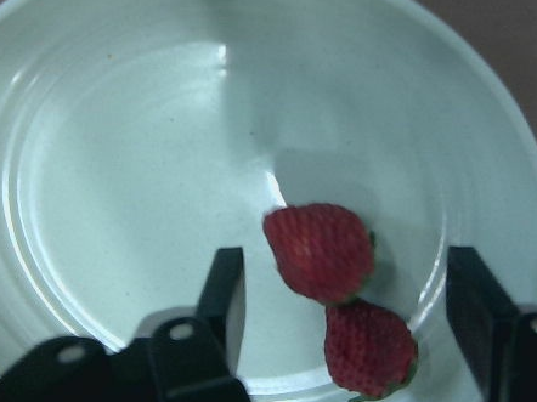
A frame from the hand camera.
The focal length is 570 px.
Panning which way, right or left, would be sensible if you want the plate at pixel [165, 92] centred in the shot?

left

If you faced the camera, which of your ears, right or left, would be nearer to the plate at pixel [165, 92]?

right

